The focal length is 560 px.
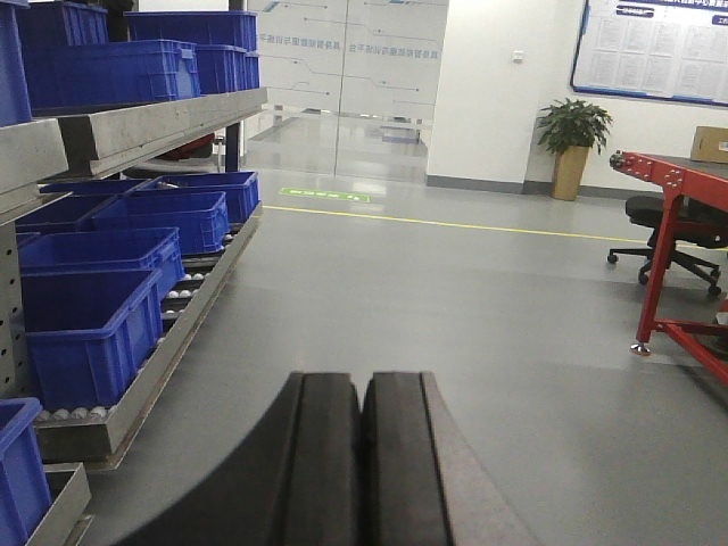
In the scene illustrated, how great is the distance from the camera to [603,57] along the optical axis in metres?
5.366

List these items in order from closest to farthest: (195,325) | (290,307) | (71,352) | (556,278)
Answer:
(71,352) → (195,325) → (290,307) → (556,278)

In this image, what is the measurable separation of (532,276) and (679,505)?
1740 millimetres

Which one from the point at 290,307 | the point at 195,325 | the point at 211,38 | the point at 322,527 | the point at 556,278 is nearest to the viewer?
the point at 322,527

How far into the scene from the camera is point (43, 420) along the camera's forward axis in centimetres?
102.4

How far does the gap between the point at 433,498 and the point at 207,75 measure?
6.300 ft

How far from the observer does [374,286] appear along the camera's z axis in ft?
9.179

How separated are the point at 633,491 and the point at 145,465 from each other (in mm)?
1308

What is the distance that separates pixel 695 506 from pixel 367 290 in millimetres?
1578

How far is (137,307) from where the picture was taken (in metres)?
1.247

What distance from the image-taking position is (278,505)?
0.078m

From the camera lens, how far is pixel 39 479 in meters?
0.813

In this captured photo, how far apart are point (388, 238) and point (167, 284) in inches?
83.58

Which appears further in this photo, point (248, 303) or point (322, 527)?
point (248, 303)

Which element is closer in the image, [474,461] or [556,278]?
[474,461]

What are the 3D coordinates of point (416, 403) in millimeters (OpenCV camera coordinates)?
(12, 29, 103)

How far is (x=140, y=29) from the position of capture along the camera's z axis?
224.1 centimetres

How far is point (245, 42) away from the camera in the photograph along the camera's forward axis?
2.277 metres

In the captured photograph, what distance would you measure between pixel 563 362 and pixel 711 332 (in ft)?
2.211

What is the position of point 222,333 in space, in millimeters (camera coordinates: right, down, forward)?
(-511, 336, 2173)

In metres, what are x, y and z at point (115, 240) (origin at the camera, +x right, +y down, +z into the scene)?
(-0.748, -0.022, 1.757)

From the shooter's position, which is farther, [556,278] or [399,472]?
[556,278]

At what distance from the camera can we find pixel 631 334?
8.269 feet
